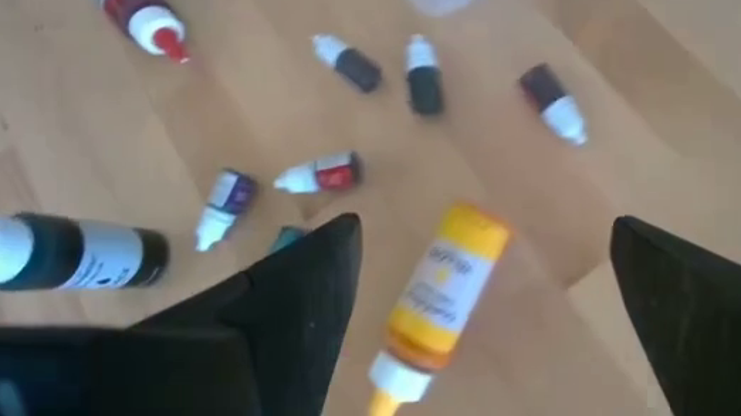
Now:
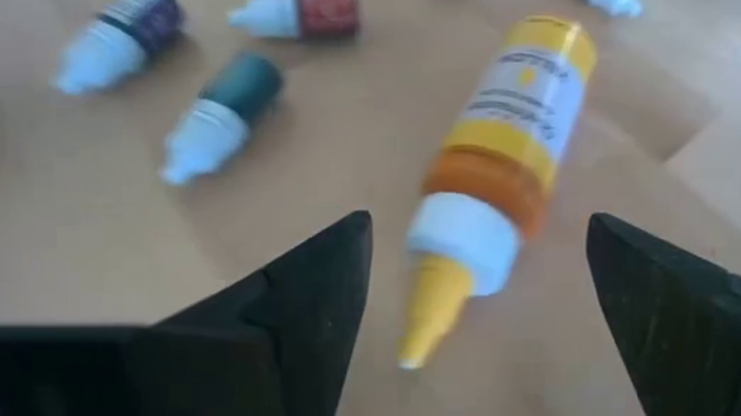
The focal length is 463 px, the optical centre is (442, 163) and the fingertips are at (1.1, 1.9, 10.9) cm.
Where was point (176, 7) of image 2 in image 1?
[250, 181]
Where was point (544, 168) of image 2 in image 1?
[443, 342]
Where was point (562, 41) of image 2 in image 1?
[474, 239]
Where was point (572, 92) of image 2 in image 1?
[477, 276]
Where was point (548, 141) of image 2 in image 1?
[449, 324]
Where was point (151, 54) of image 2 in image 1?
[238, 213]
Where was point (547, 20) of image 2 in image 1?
[468, 215]
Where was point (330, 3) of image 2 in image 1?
[336, 174]
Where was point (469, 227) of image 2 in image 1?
[396, 381]
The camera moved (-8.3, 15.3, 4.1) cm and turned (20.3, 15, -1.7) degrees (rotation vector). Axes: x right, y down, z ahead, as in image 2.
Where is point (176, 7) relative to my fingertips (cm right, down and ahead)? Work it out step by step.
In image 1: (250, 181)
Lens distortion: small
Corrected for the turn = (250, 181) rotated by (-20.3, -15, 1.7) degrees = (55, 366)
Shift in y = 366 - 7 = 359 px
Pixels from centre = 366 - 163 = 203 px
Depth = (focal length * move down - pixels from centre * move ahead) / shift = (463 * 15.3 - 203 * 4.1) / 359 = (7083.9 - 832.3) / 359 = 6251.6 / 359 = 17.4 cm
Right of the camera = (x - centre x) * depth / focal length = (176 - 442) * 17.4 / 463 = -10.0 cm
Down from the camera = (y - centre y) * depth / focal length = (7 - 163) * 17.4 / 463 = -5.9 cm
Offset = (right, down, depth) - fingertips = (-10.0, -5.9, 17.4) - (1.1, 1.9, 10.9) = (-11.1, -7.8, 6.5) cm
Between the fingers? no
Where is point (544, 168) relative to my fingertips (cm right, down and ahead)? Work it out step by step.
In image 1: (443, 342)
Lens distortion: small
Corrected for the turn = (443, 342) rotated by (-20.3, -15, 1.7) degrees = (292, 584)
Shift in y = 584 - 168 = 416 px
Pixels from centre = 584 - 163 = 421 px
Depth = (focal length * move down - pixels from centre * move ahead) / shift = (463 * 15.3 - 421 * 4.1) / 416 = (7083.9 - 1726.1) / 416 = 5357.8 / 416 = 12.9 cm
Right of the camera = (x - centre x) * depth / focal length = (544 - 442) * 12.9 / 463 = 2.8 cm
Down from the camera = (y - centre y) * depth / focal length = (168 - 163) * 12.9 / 463 = 0.1 cm
Offset = (right, down, depth) - fingertips = (2.8, 0.1, 12.9) - (1.1, 1.9, 10.9) = (1.7, -1.8, 2.0) cm
Between the fingers? no
